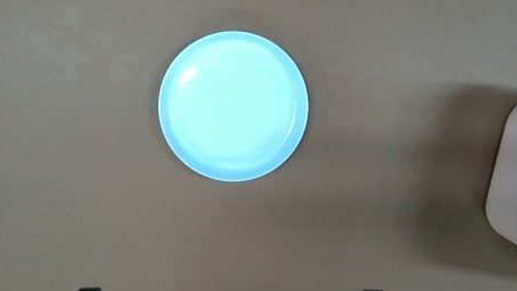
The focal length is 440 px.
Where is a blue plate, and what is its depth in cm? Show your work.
Position in the image: (234, 99)
Endpoints: (158, 106), (308, 106)
Apparent size = 308 − 158 = 150 px
True size ≈ 18.6 cm
Depth = focal length × true size / apparent size = 440 × 18.6 / 150 = 54.6 cm
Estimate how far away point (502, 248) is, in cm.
61.9
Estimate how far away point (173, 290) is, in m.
0.588
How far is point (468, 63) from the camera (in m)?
0.581
